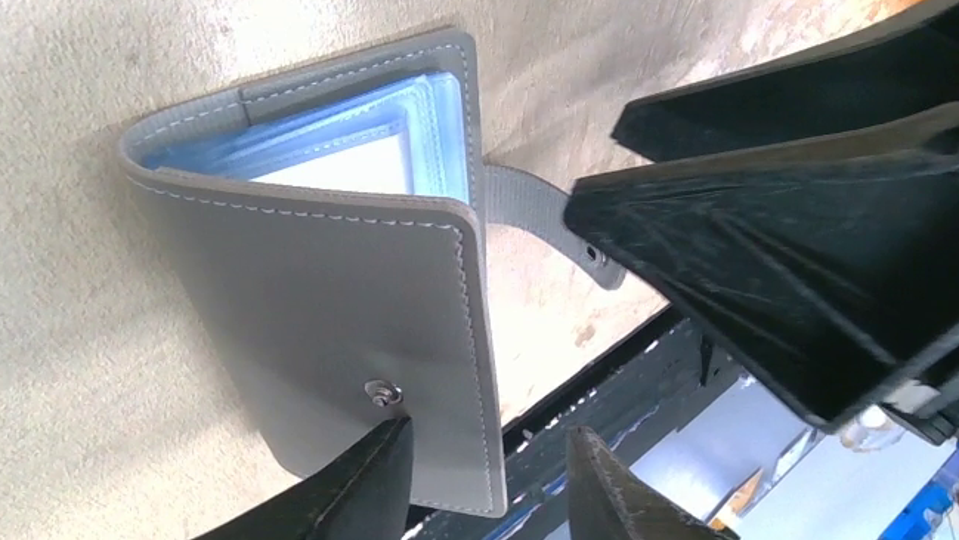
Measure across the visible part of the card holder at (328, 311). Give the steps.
True span ≈ 10.0 cm
Edges: (291, 70), (503, 465)
Apparent span = √((503 - 291)² + (465 - 70)²) = 448 px
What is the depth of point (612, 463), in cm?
11.3
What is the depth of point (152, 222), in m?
0.124
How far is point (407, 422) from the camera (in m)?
0.138
